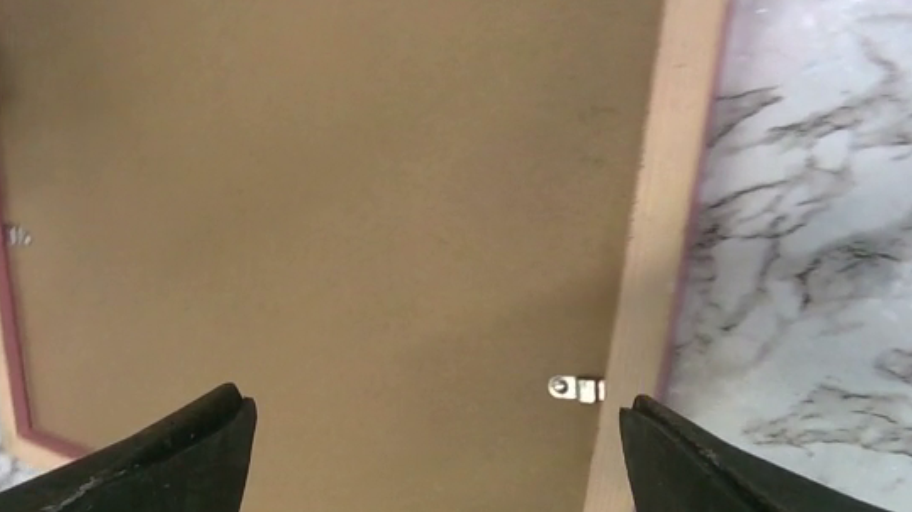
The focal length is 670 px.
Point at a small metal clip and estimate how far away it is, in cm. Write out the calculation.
Position in the image: (569, 387)
Opposite edges: (548, 387), (604, 391)
Size in the image = √((604 - 548)² + (391 - 387)²) = 56 px
Real size ≈ 1.8 cm
Depth = focal length × real size / size in the image = 670 × 1.8 / 56 = 21.5 cm
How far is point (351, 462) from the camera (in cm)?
26.4
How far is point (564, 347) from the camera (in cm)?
21.1
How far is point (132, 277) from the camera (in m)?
0.29
